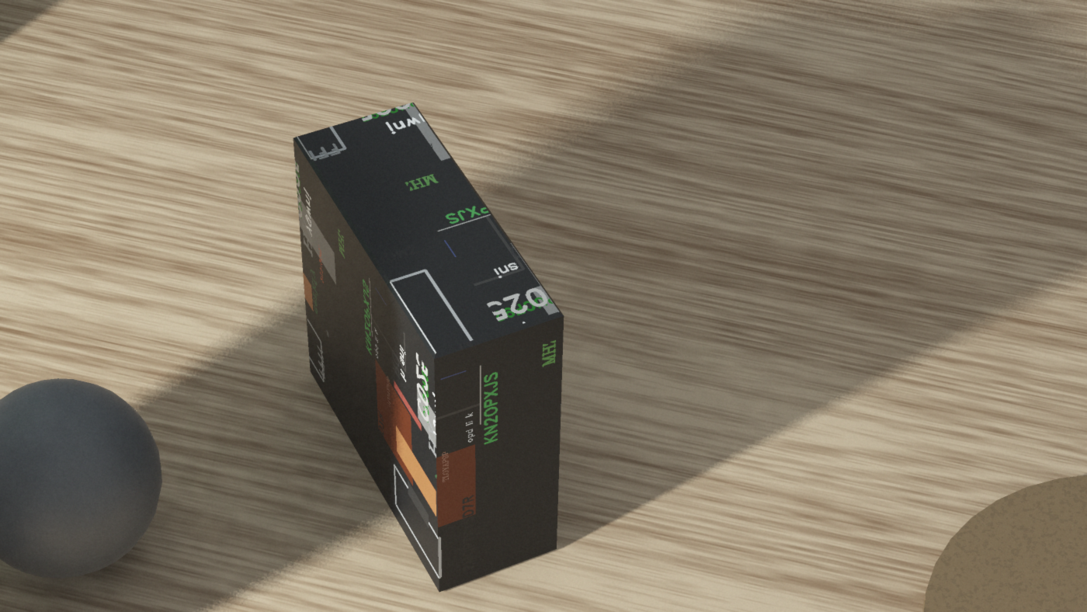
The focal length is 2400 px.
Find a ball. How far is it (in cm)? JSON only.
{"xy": [73, 478], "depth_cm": 49.7}
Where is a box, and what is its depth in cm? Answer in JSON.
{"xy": [431, 343], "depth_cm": 47.5}
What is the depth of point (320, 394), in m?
0.566
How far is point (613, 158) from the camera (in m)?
0.629
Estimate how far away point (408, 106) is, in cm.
52.7
